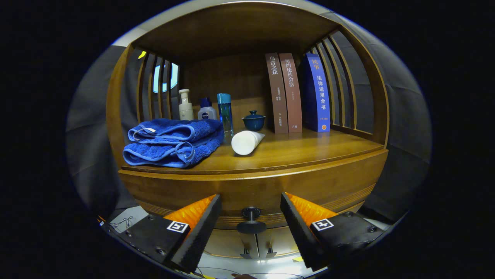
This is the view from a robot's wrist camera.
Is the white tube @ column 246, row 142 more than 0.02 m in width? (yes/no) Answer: Yes.
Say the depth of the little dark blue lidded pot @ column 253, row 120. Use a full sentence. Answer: The camera depth at the little dark blue lidded pot @ column 253, row 120 is 0.352 m.
